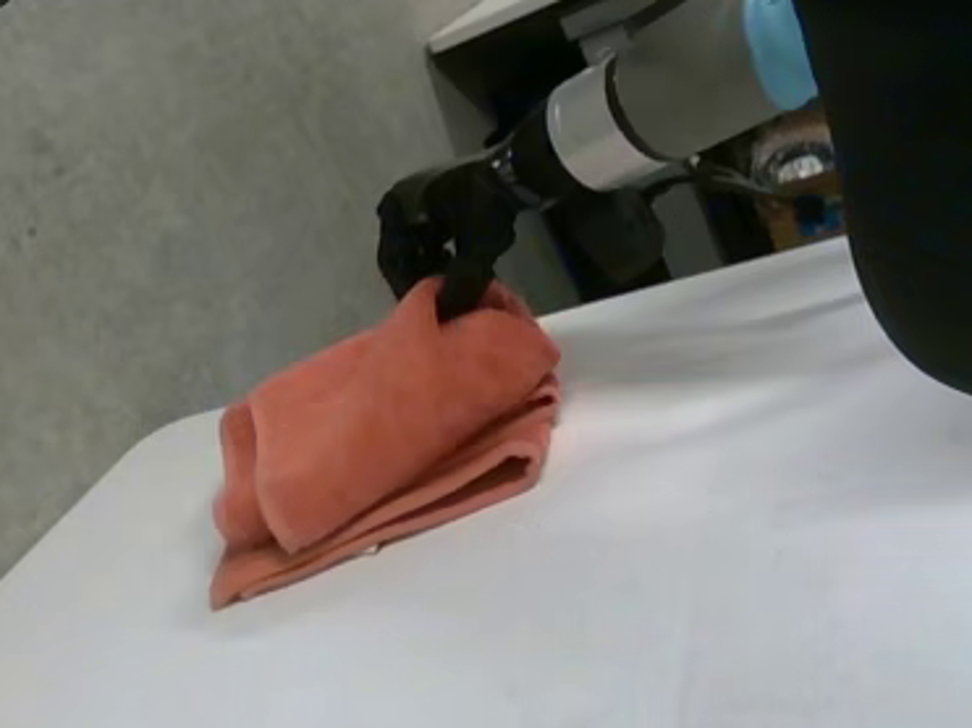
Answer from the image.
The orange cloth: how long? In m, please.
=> 0.209 metres.
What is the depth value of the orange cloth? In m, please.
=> 0.576 metres.
